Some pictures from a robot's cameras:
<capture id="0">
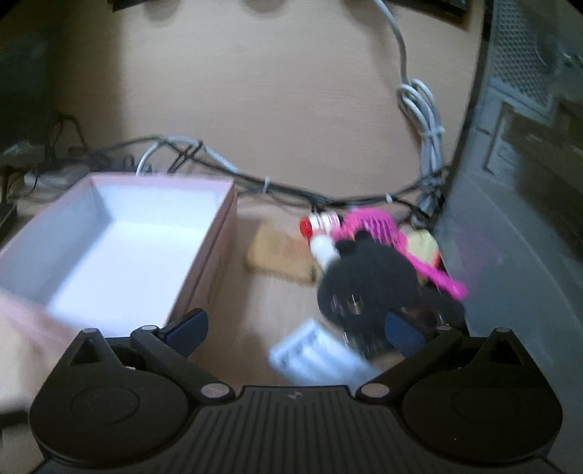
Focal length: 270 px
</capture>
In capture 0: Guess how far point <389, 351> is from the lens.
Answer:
7.6 inches
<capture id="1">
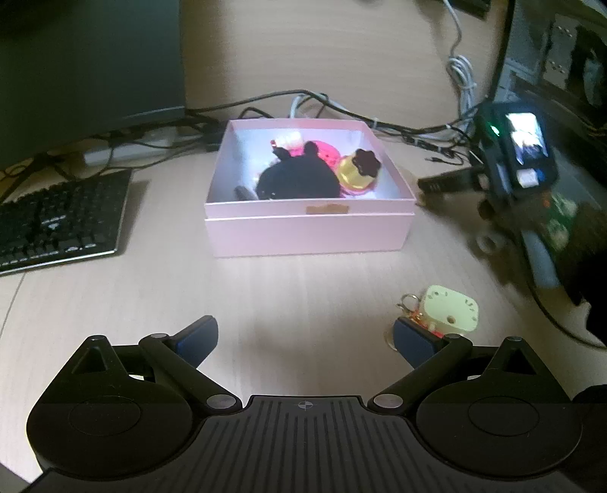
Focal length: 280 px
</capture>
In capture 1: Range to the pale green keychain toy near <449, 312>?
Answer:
8.4 inches
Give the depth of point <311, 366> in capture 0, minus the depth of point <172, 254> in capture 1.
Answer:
-3.7 inches
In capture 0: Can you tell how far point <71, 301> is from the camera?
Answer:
7.4 inches
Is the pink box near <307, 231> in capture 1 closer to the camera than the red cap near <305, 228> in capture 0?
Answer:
Yes
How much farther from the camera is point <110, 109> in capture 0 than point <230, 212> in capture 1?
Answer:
3.4 inches
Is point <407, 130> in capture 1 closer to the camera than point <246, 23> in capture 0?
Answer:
No
